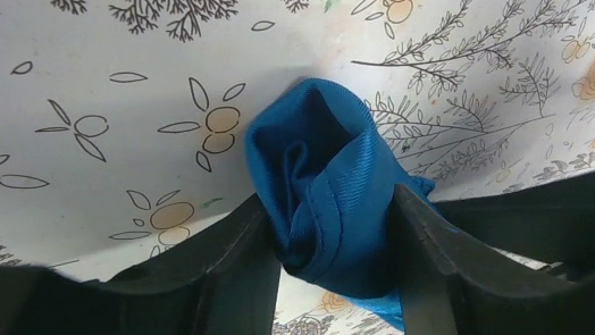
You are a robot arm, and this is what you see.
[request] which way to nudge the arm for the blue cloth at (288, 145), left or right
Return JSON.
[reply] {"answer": "left"}
